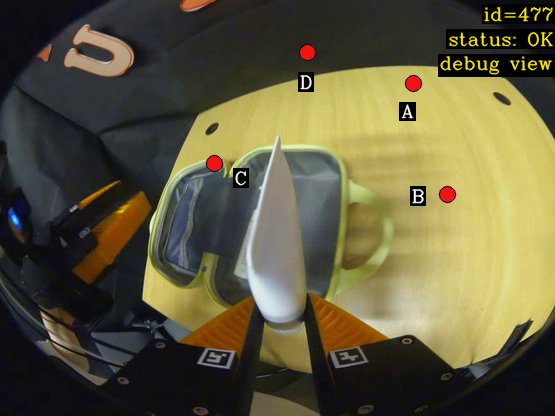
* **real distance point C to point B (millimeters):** 473
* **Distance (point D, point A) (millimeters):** 293
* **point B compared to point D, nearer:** point B
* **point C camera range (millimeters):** 451
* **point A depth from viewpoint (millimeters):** 346
